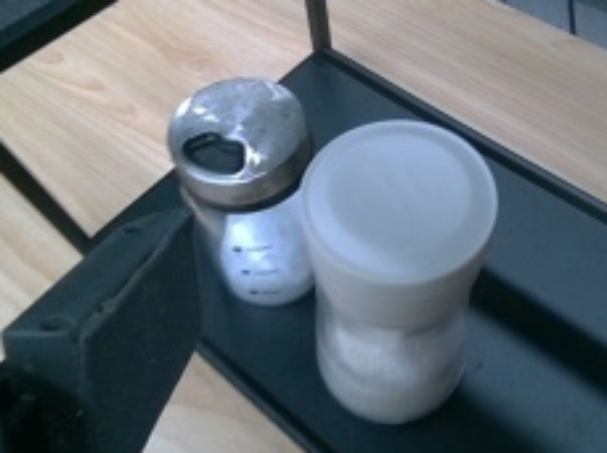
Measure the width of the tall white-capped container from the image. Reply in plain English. The tall white-capped container is approximately 4.6 centimetres in width.
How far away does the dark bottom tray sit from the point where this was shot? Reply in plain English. From where the picture was taken, the dark bottom tray is about 28.0 centimetres away.
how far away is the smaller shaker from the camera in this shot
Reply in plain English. The z-distance from the camera to the smaller shaker is 20.8 centimetres.
